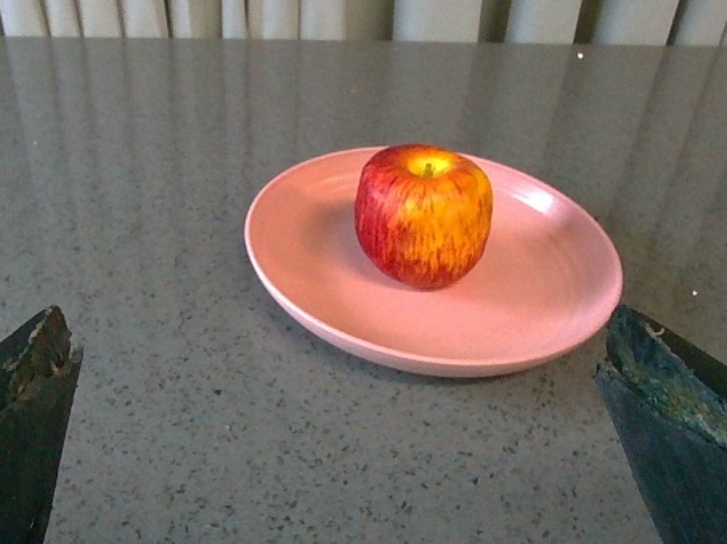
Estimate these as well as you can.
Is there more horizontal room between the shallow pink plate at (x=543, y=291) and the left edge of the photo than between it and the right edge?
[A] yes
[B] no
A
Poking the shallow pink plate at (x=543, y=291) so it moves toward the image's vertical centre line: right or left side?
[A] right
[B] left
A
